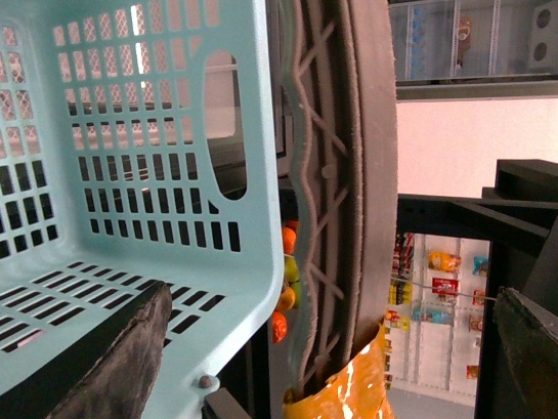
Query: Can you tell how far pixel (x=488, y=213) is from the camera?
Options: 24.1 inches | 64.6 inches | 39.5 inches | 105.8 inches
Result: 24.1 inches
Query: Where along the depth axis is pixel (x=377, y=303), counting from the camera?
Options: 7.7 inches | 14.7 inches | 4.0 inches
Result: 4.0 inches
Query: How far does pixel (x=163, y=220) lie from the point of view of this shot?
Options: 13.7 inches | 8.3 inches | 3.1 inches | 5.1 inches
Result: 13.7 inches
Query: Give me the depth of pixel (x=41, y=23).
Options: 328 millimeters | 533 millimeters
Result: 328 millimeters
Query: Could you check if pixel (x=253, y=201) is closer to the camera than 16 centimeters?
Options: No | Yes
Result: No
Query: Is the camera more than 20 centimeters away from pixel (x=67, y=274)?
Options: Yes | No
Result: Yes
